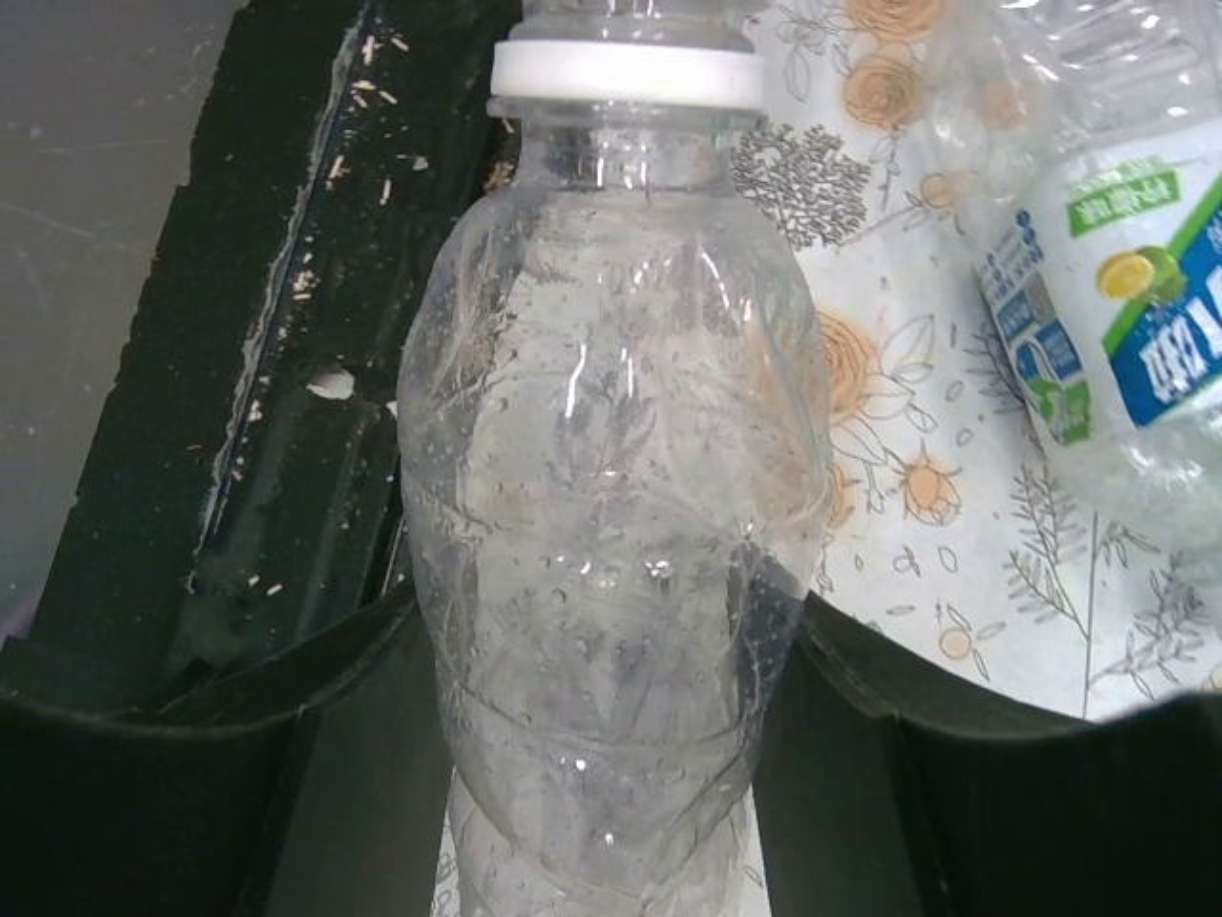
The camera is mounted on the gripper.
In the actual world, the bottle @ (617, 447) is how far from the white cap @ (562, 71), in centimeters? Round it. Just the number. 4
